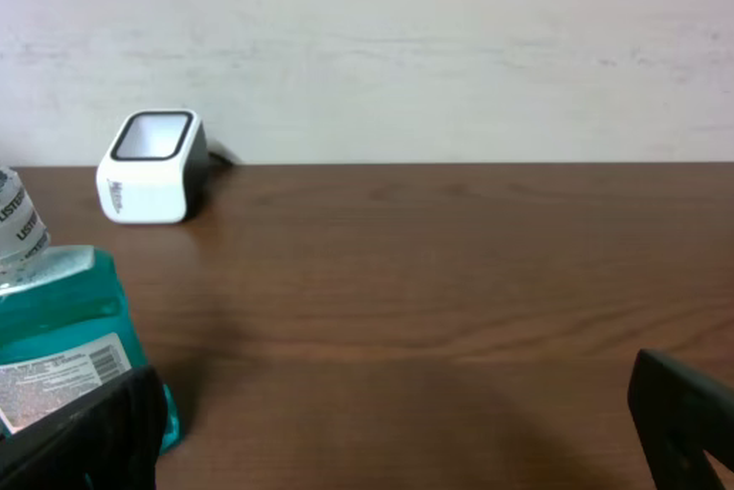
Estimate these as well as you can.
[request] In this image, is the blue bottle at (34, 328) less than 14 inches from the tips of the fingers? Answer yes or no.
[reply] yes
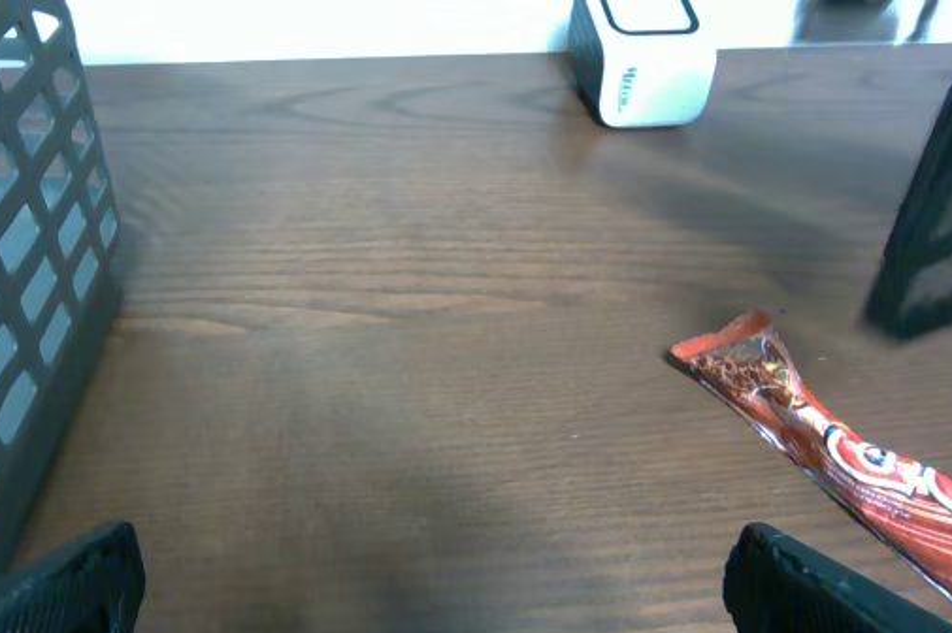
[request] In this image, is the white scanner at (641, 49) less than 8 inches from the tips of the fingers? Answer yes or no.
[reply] no
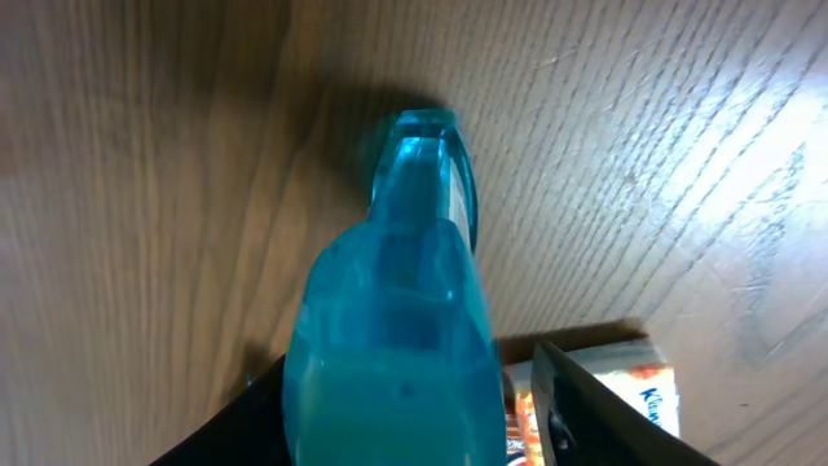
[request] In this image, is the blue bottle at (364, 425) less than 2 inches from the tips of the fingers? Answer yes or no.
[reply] yes
